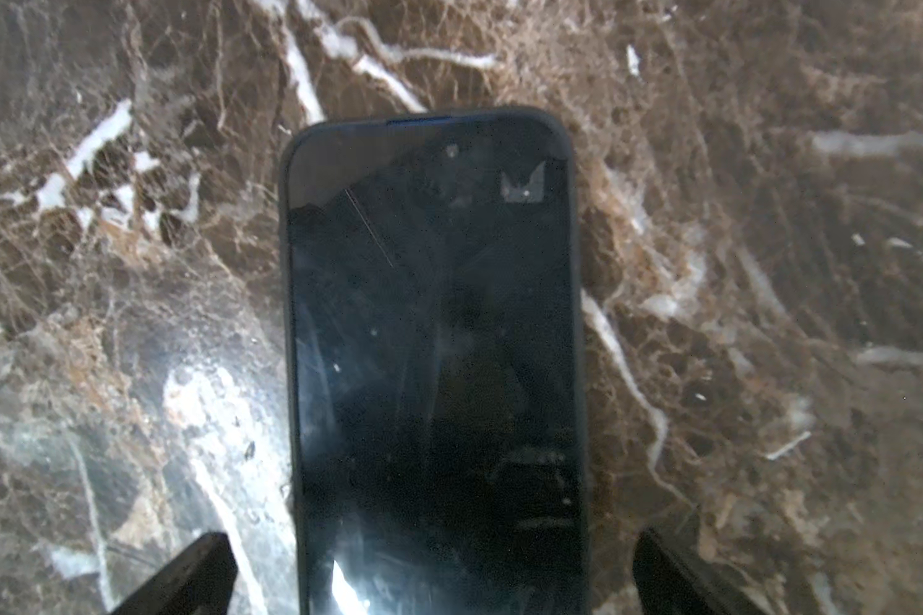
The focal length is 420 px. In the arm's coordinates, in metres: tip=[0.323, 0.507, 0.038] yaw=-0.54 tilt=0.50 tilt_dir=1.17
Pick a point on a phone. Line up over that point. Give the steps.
Phone: pixel (432, 243)
Where the gripper would land: (433, 532)
Offset right in the image ≈ 0.000 m
Offset up in the image ≈ 0.068 m
Image right, in the arm's axes = (cos(yaw), sin(yaw)) = (cos(-0.54), sin(-0.54)) = (0.858, -0.514)
Image up, in the arm's axes = (-sin(yaw), cos(yaw)) = (0.514, 0.858)
Move = offset right × image right + offset up × image up = 0.000 × (0.858, -0.514) + 0.068 × (0.514, 0.858) = (0.035, 0.058) m
Target = tip + move = (0.323, 0.507) + (0.035, 0.058) = (0.358, 0.565) m
Distance to move = √(0.035² + 0.058²) = 0.068 m
Lined up already (within 0.02 m)? 0.068 ≥ 0.02, so no
